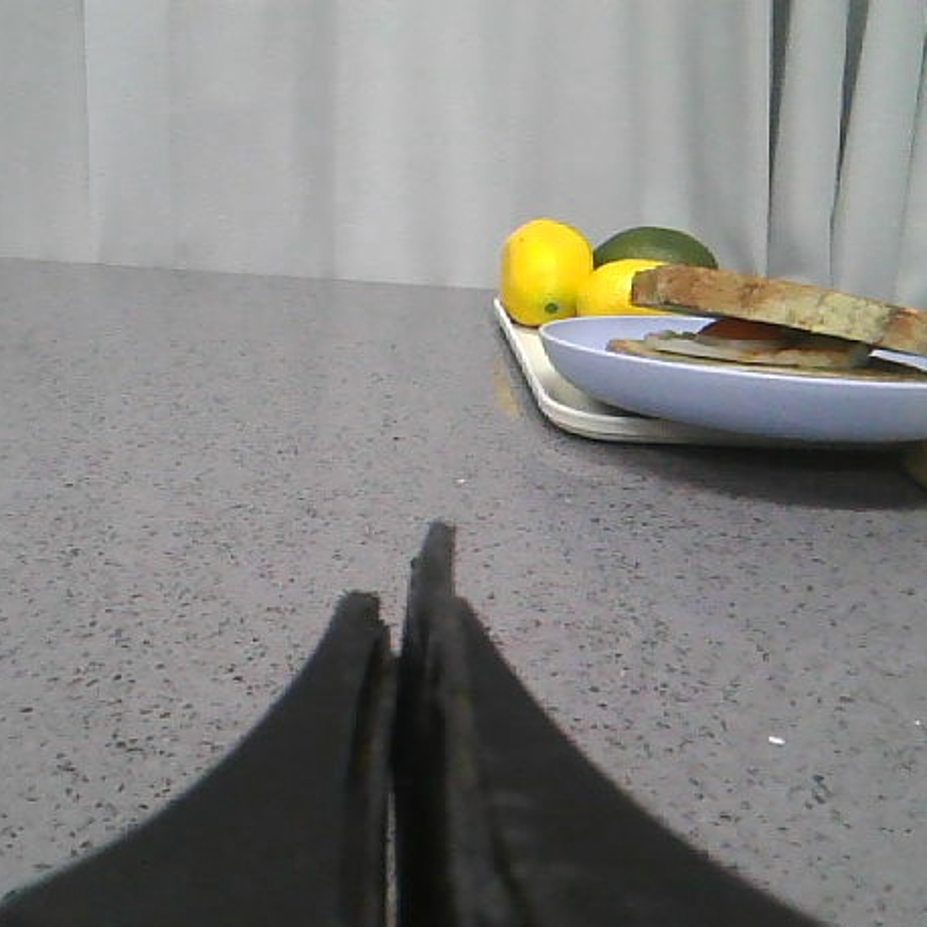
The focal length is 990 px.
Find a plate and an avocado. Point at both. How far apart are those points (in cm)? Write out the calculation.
Plate: at (778, 395), depth ≈ 38.9 cm
Avocado: at (656, 243), depth ≈ 63.9 cm
Offset across the image ≈ 11.0 cm
Depth offset = 63.9 − 38.9 = 25.0 cm
Straight-line distance = √(offset across the image² + depth offset²) = √(11.0² + 25.0²) = 27.3 cm
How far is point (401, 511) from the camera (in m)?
0.381
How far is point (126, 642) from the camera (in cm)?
28.6
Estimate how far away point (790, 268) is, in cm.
78.5
